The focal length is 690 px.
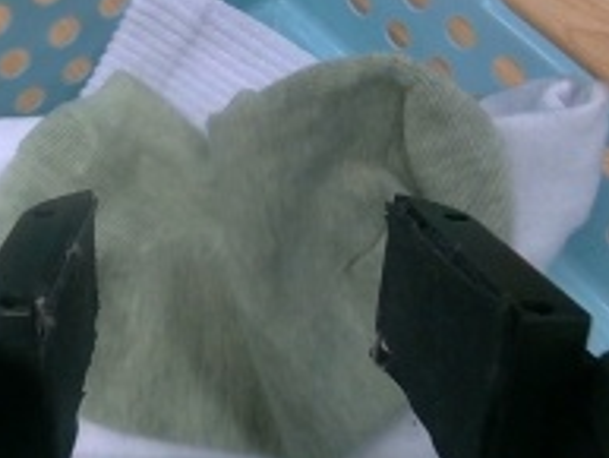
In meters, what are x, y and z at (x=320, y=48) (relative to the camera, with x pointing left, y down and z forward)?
(-0.004, -0.054, 0.210)

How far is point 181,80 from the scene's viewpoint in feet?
0.569

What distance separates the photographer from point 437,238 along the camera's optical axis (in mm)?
92

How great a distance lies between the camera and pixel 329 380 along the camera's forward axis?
14.6 centimetres

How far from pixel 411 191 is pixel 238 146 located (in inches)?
1.41

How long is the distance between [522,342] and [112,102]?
109mm

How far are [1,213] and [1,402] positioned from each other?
3.52 inches

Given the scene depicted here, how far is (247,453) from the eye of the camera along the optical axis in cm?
15.6

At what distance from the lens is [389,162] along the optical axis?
0.467 feet

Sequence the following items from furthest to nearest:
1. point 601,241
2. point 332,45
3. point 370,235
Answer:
1. point 332,45
2. point 601,241
3. point 370,235

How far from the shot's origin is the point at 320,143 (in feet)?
0.437

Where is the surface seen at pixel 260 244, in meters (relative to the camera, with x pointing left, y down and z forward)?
(0.009, 0.003, 0.140)

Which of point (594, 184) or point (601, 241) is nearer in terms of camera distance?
point (594, 184)

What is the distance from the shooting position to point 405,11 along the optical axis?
182mm

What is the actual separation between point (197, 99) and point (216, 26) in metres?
0.019

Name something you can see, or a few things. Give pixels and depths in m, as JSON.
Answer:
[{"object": "green sock", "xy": [247, 266], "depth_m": 0.143}]

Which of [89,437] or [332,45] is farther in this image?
[332,45]

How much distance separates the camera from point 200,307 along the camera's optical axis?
0.153 meters
